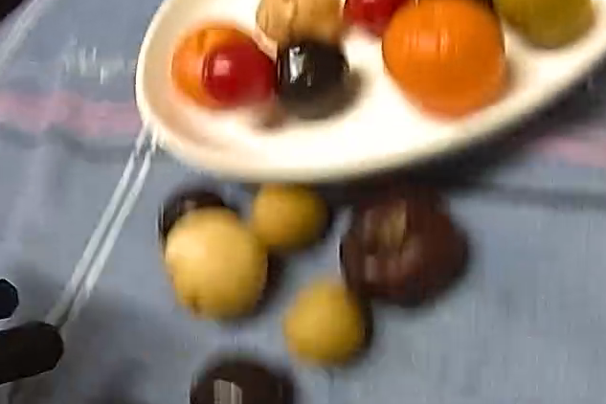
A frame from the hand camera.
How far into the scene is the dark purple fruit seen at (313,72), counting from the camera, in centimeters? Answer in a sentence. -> Measured from the camera, the dark purple fruit seen at (313,72) is 23.2cm away.
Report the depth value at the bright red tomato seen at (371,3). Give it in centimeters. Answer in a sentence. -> The depth of the bright red tomato seen at (371,3) is 24.2cm.
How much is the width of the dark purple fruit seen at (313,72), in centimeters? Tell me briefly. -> The dark purple fruit seen at (313,72) is roughly 3.0cm across.
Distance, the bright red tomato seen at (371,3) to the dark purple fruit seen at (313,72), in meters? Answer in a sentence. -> The vector from the bright red tomato seen at (371,3) to the dark purple fruit seen at (313,72) has a length of 0.045m.
